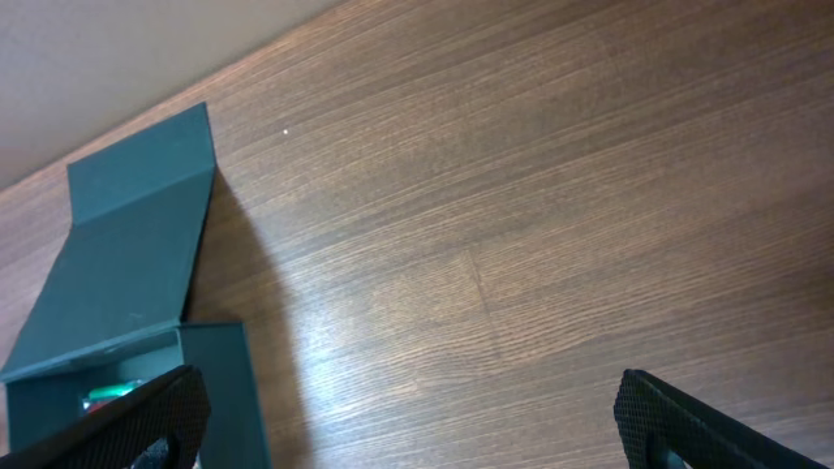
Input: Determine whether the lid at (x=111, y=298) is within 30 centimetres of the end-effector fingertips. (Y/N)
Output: N.
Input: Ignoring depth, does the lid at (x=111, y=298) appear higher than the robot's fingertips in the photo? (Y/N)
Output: Y.
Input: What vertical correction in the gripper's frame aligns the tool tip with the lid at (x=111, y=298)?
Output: Down: 14.0 centimetres.
